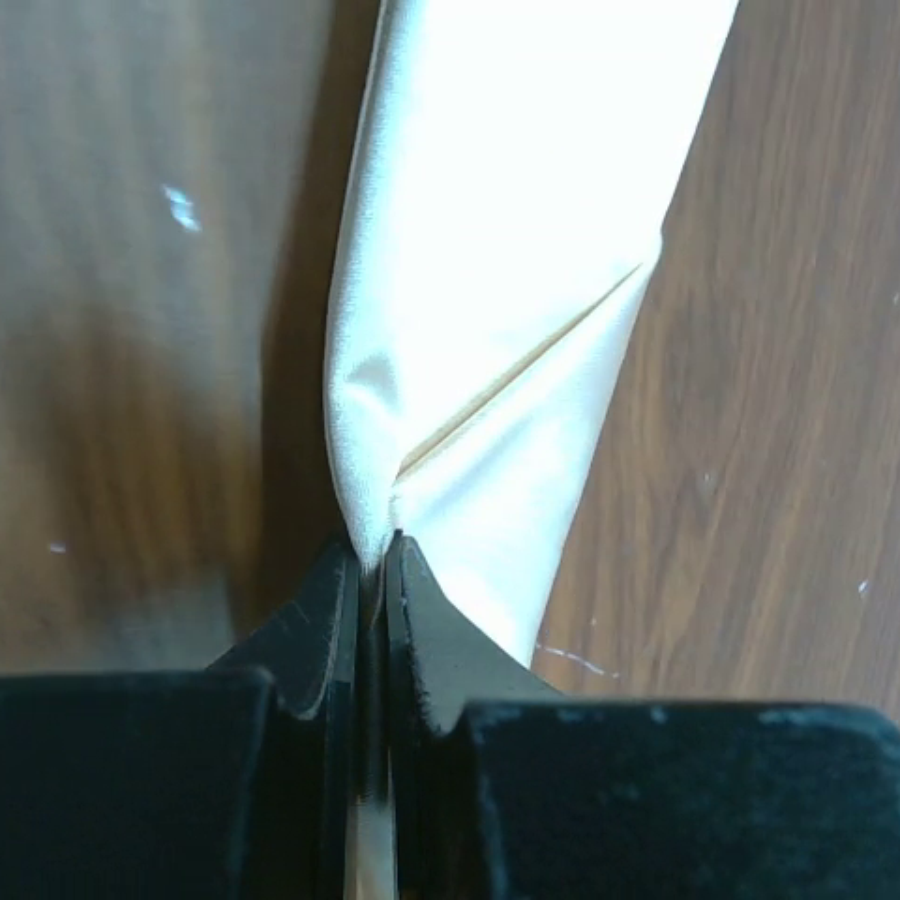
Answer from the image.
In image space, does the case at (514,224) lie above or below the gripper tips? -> Above.
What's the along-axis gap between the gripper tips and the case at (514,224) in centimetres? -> 6.1 centimeters.
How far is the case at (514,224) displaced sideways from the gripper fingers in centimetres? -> Right 3.1 centimeters.
